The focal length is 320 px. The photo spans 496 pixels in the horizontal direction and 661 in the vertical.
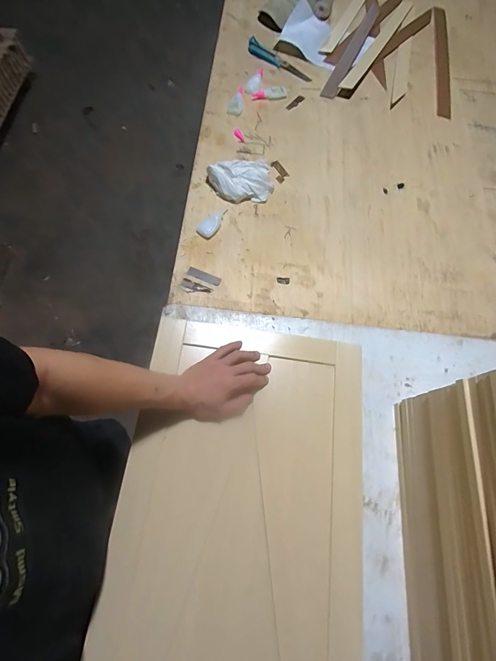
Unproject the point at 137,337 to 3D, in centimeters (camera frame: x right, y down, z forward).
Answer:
(-52.5, 3.2, 151.7)

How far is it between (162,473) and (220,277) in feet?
1.34

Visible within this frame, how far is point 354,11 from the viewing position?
1103mm

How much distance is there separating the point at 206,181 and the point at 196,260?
23.8 centimetres

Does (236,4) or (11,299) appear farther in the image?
(11,299)

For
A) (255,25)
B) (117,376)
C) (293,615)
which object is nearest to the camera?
(117,376)

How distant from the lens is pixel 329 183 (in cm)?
84.2

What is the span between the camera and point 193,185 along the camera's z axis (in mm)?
811

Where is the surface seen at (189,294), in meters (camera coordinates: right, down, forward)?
(-0.128, -0.081, 0.701)

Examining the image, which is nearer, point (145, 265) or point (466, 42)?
point (466, 42)

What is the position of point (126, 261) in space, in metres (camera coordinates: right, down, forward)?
(-0.667, -0.381, 1.742)

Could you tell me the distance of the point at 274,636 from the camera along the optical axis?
1.693ft

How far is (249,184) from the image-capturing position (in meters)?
0.78

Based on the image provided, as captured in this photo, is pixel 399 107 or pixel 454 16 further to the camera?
pixel 454 16

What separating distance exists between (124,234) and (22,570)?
180.2 centimetres

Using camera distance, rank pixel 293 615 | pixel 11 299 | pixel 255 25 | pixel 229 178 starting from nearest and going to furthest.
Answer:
1. pixel 293 615
2. pixel 229 178
3. pixel 255 25
4. pixel 11 299

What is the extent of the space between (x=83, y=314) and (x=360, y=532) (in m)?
1.39

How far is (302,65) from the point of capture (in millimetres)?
1000

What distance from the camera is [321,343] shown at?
63.0 centimetres

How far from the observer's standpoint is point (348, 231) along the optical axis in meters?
0.80

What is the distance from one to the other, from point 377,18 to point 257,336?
1232mm

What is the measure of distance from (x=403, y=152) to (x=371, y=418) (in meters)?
0.74

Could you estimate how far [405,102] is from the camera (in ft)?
3.16
